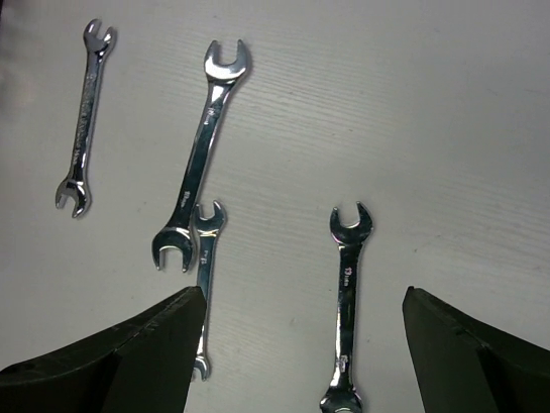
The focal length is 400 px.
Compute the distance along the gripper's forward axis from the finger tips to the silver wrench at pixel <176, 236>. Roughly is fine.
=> Counting only the direction the gripper points, the silver wrench at pixel <176, 236> is ahead of the jaw tips by 11 centimeters.
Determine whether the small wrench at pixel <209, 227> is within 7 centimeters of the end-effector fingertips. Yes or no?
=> No
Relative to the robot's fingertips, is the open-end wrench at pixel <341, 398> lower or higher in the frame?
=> In the frame, the open-end wrench at pixel <341, 398> appears lower than the robot's fingertips.
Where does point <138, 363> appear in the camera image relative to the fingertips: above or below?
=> In the camera image, point <138, 363> is below the fingertips.
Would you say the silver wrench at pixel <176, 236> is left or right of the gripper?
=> Compared with the jaws, the silver wrench at pixel <176, 236> is off to the left.
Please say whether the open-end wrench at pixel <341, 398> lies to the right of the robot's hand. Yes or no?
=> Yes
